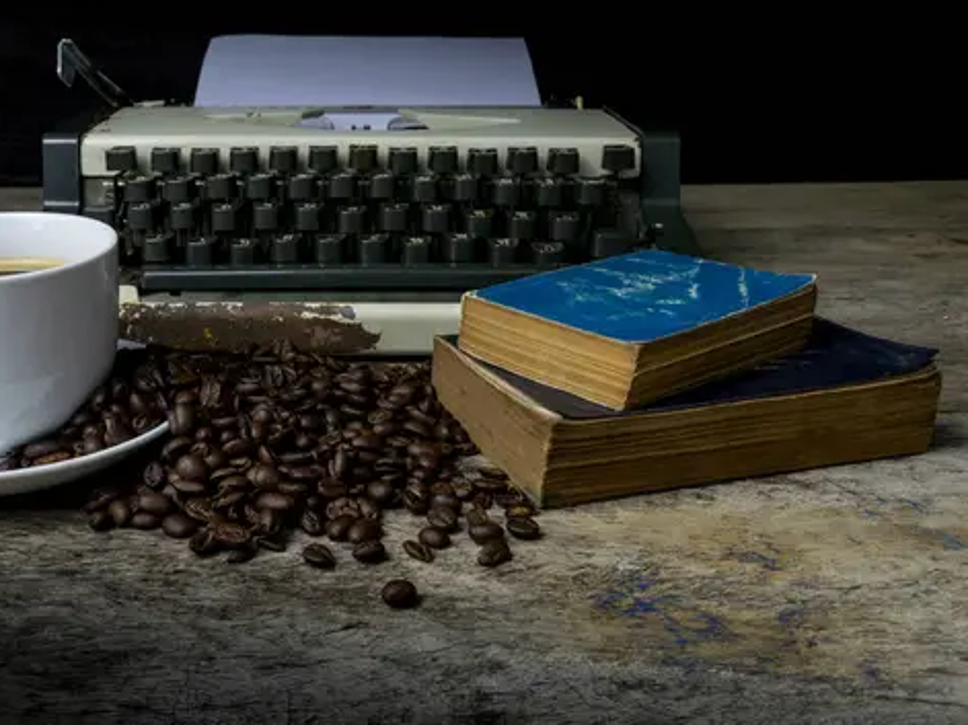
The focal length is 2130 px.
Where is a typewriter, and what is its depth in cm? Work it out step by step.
Pixel: (358, 196)
Opposite edges: (44, 189), (679, 208)
Apparent size = √((679 - 44)² + (208 - 189)²) = 635 px
Actual size ≈ 31.6 cm
Depth = focal length × actual size / apparent size = 2130 × 31.6 / 635 = 106.0 cm
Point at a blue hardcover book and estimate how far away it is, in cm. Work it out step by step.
Pixel: (638, 325)
Opposite edges: (461, 333), (810, 313)
Apparent size = √((810 - 461)² + (333 - 313)²) = 350 px
Actual size ≈ 14.0 cm
Depth = focal length × actual size / apparent size = 2130 × 14.0 / 350 = 85.2 cm
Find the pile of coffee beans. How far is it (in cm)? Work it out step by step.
Pixel: (301, 459)
Opposite edges: (17, 454), (535, 508)
Apparent size = √((535 - 17)² + (508 - 454)²) = 521 px
Actual size ≈ 20.4 cm
Depth = focal length × actual size / apparent size = 2130 × 20.4 / 521 = 83.4 cm
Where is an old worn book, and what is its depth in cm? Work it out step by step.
Pixel: (701, 422)
Opposite edges: (471, 438), (936, 401)
Apparent size = √((936 - 471)² + (438 - 401)²) = 466 px
Actual size ≈ 18.4 cm
Depth = focal length × actual size / apparent size = 2130 × 18.4 / 466 = 84.1 cm
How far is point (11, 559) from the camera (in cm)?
77.9
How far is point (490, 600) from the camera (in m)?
0.753
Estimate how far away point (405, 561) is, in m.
0.782
